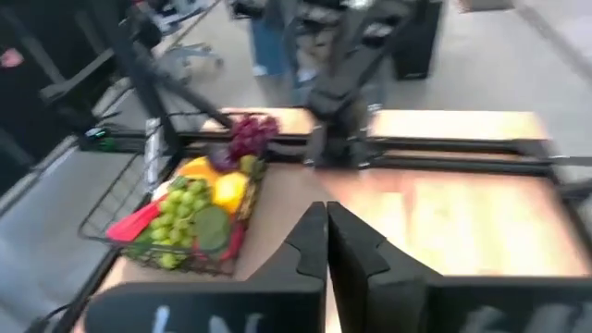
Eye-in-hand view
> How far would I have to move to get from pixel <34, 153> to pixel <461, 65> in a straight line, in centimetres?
About 320.3 cm.
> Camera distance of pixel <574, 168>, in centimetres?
About 155.4 cm.
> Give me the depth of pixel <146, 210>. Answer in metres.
About 0.449 m.
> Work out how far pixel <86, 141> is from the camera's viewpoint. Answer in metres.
About 0.719 m.
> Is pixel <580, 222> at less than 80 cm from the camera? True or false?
True.
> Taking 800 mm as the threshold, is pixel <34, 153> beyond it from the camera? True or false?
True.
